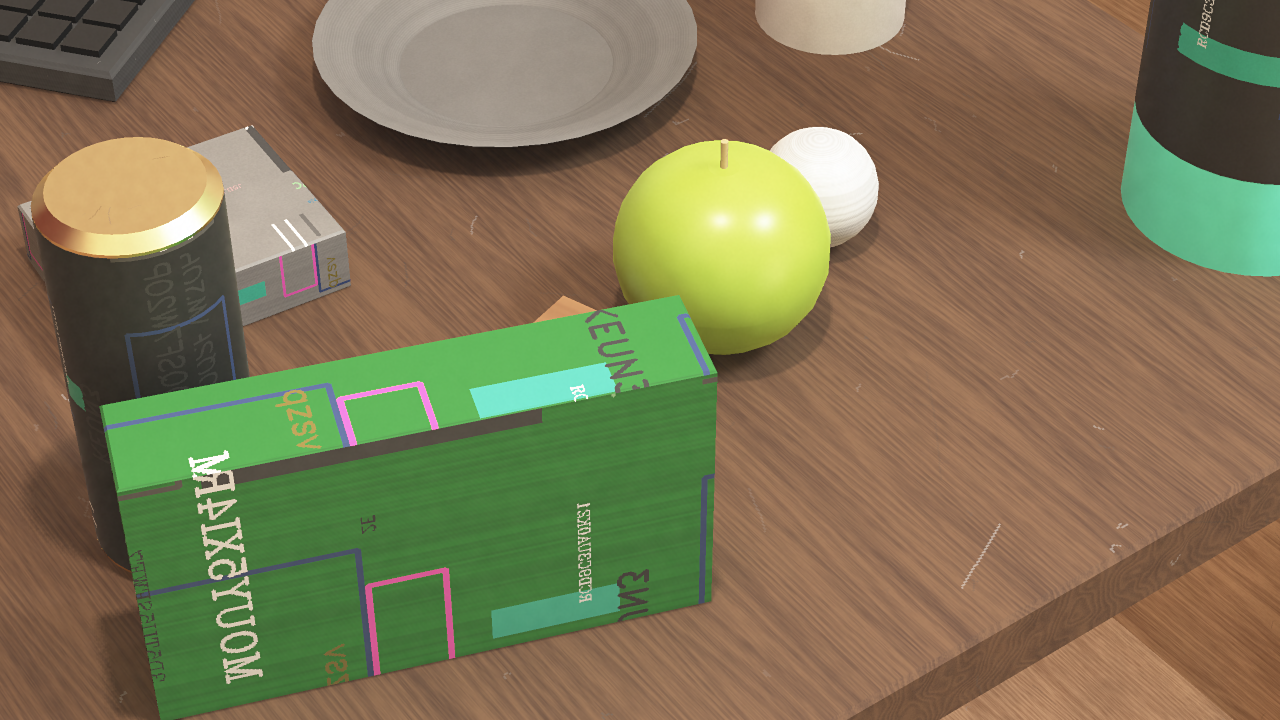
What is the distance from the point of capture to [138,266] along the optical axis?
0.67 metres

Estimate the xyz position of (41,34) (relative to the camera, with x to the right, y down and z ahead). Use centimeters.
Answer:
(-23.0, -12.5, 95.2)

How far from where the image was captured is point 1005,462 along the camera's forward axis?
2.612 feet

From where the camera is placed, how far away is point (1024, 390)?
0.82 meters

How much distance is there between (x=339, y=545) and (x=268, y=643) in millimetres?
40

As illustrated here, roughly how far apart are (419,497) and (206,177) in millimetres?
107

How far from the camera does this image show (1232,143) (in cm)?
83.6

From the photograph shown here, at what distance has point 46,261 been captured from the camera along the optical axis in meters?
0.68

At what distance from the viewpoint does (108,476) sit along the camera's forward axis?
728 mm

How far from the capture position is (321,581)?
69.5 centimetres

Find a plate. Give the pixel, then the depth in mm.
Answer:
[503,64], 960 mm

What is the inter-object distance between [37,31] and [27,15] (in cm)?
1.8

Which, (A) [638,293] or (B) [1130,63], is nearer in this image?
(A) [638,293]

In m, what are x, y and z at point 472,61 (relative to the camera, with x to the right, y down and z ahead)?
(-0.065, -0.116, 0.961)

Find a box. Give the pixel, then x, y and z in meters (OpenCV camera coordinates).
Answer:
(417, 503), at (-0.062, 0.040, 0.687)

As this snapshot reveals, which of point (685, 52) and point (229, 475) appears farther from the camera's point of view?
point (685, 52)

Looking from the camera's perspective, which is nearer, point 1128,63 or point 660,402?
point 660,402

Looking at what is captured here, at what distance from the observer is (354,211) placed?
0.90 m

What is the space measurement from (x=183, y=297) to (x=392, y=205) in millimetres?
220
